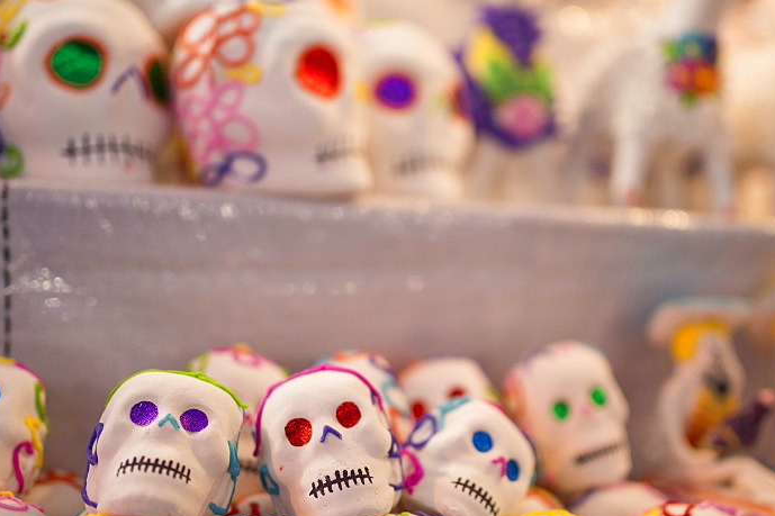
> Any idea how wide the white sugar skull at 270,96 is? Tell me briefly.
The white sugar skull at 270,96: about 7.7 centimetres.
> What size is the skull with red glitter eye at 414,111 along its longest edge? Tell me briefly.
Looks like 7.8 centimetres.
